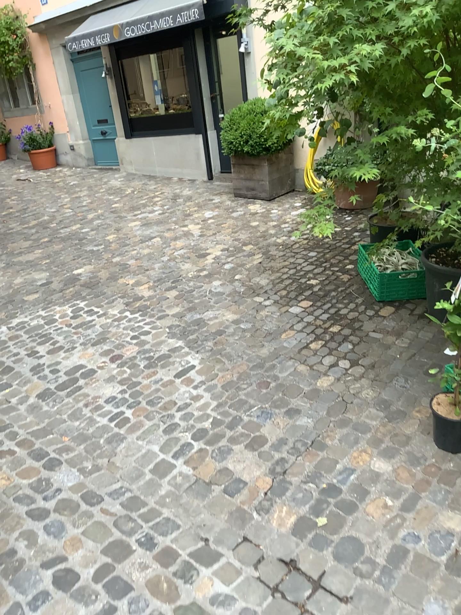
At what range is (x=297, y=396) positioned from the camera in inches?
104

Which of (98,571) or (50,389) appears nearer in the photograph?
(98,571)

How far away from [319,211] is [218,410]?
1.12 meters

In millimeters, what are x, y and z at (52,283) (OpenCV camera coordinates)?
(-1533, -150, 4449)

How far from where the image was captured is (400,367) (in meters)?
2.79

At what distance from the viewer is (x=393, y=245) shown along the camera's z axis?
3.85m

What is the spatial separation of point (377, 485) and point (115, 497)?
3.51ft

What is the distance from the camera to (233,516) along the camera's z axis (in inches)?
78.1

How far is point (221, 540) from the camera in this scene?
1879 mm

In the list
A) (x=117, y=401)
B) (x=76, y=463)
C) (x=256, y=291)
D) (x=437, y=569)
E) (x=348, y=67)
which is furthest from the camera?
(x=256, y=291)

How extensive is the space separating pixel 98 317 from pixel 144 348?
66 cm

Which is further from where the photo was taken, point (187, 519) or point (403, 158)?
point (403, 158)

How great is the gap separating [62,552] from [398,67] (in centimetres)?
233

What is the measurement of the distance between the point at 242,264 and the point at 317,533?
111 inches

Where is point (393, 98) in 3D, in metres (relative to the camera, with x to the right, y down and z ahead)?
(0.75, -0.93, 2.35)

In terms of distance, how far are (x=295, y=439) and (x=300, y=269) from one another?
209cm

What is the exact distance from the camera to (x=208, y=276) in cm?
427

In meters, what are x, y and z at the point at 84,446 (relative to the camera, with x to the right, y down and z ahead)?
(-0.69, 0.69, 2.43)

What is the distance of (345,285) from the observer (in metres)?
3.85

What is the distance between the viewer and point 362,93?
7.74ft

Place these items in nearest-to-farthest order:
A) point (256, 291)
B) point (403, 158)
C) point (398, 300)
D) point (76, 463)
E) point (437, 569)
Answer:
1. point (437, 569)
2. point (76, 463)
3. point (403, 158)
4. point (398, 300)
5. point (256, 291)

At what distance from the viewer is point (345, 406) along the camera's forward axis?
2533 mm

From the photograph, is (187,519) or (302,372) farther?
(302,372)
